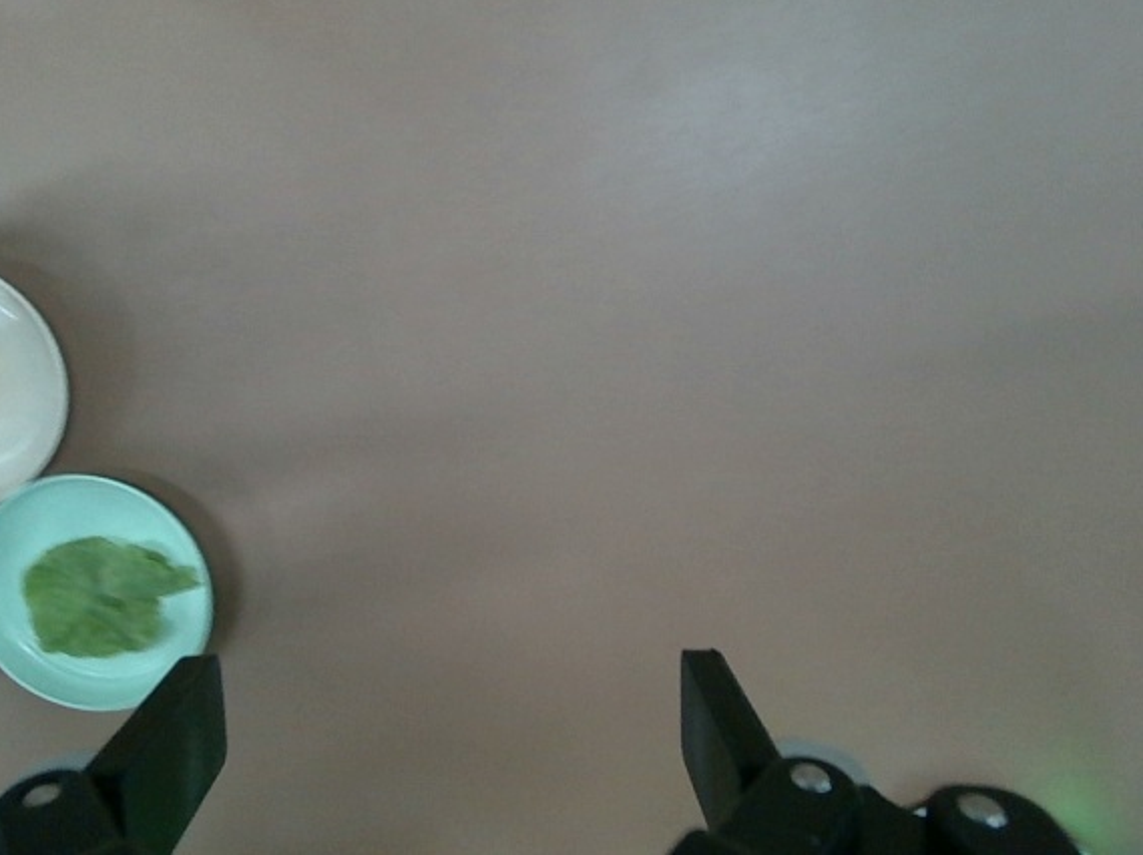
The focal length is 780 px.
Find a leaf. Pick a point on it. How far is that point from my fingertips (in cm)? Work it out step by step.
Where the fingertips would meet: at (454, 659), depth ≈ 16.4 cm
Leaf: at (95, 589), depth ≈ 60.4 cm
Forward = object depth - fingertip depth = 60.4 - 16.4 = 44.0 cm
Right of the fingertips ≈ -31.0 cm
Down from the fingertips ≈ 10.7 cm
Straight-line distance = √(forward² + right² + down²) = √(44.0² + (-31.0)² + 10.7²) = 54.9 cm
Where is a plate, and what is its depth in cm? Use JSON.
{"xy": [7, 432], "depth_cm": 60.6}
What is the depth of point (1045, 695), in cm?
61.6
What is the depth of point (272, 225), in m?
0.588
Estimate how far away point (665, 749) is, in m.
0.638
